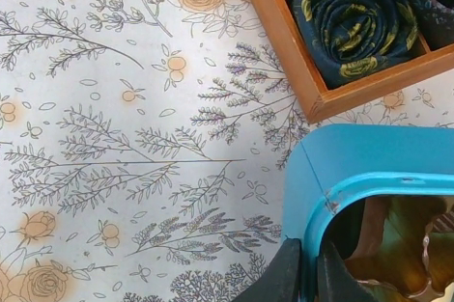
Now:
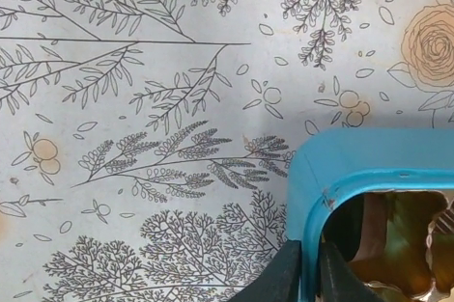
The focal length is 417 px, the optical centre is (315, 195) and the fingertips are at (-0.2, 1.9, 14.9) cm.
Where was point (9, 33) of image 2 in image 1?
[99, 160]
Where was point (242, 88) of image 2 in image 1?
[241, 186]
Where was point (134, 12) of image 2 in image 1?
[175, 145]
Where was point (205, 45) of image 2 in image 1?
[218, 162]
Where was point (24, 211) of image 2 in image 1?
[89, 276]
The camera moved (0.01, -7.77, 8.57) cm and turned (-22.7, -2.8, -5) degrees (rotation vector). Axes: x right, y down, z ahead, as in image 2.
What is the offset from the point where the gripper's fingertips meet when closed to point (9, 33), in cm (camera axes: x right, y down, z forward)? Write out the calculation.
In image 1: (99, 160)
Lens distortion: small
Without the rotation = (99, 160) rotated by (22.7, 2.8, 5) degrees = (110, -40)
Shift in x = 110 - 9 = 101 px
Pixels from centre = 110 - 315 = -205 px
Depth = (focal length * move right - pixels from centre * move ahead) / shift = (417 * 0.01 - (-205) * 8.57) / 101 = (4.17 - (-1756.85)) / 101 = 1761.02 / 101 = 17.4 cm
Right of the camera: about -13.0 cm
Down from the camera: about -6.9 cm
Offset = (right, down, depth) - fingertips = (-13.0, -6.9, 17.4) - (-0.2, 1.9, 14.9) = (-12.8, -8.8, 2.5) cm
Would closing now pinch that exact spot? no
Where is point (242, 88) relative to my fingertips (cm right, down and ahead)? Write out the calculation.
In image 1: (241, 186)
Lens distortion: small
Without the rotation = (241, 186) rotated by (22.7, 2.8, 5) degrees = (265, 4)
Shift in y = 4 - 88 = -84 px
Pixels from centre = 4 - 195 = -191 px
Depth = (focal length * move down - pixels from centre * move ahead) / shift = (417 * (-7.77) - (-191) * 8.57) / (-84) = (-3240.09 - (-1636.87)) / (-84) = -1603.22 / (-84) = 19.1 cm
Right of the camera = (x - centre x) * depth / focal length = (242 - 315) * 19.1 / 417 = -3.3 cm
Down from the camera = (y - centre y) * depth / focal length = (88 - 195) * 19.1 / 417 = -4.9 cm
Offset = (right, down, depth) - fingertips = (-3.3, -4.9, 19.1) - (-0.2, 1.9, 14.9) = (-3.1, -6.8, 4.2) cm
Would closing now pinch that exact spot? no
